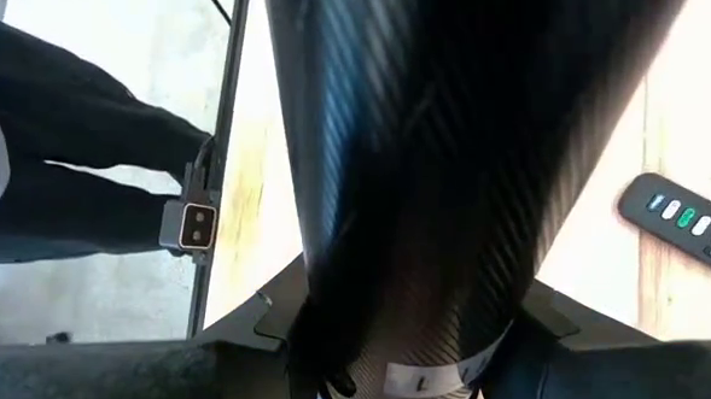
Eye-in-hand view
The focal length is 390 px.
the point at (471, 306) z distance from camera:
6.1 centimeters
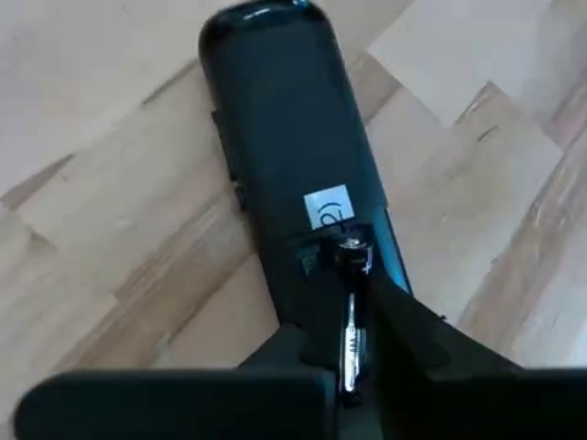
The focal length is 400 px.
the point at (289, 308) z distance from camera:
10.5 centimeters
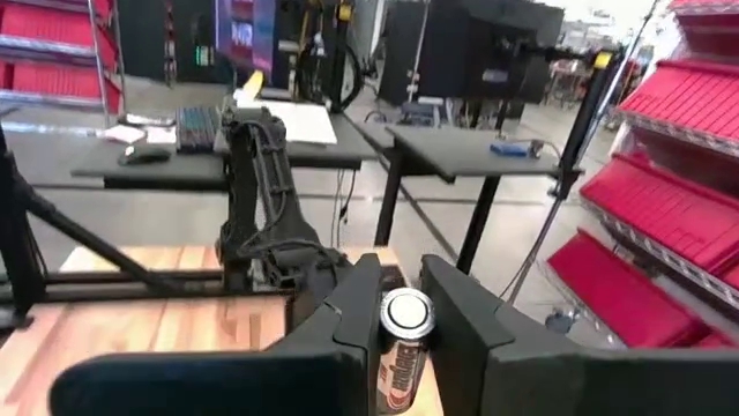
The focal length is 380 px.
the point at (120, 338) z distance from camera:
65.1 centimeters
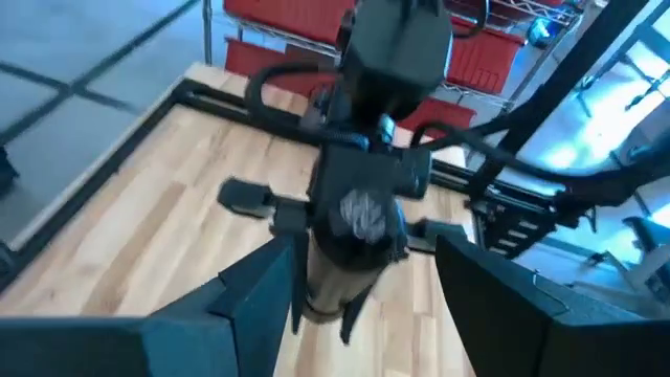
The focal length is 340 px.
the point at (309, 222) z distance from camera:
24.6 centimeters
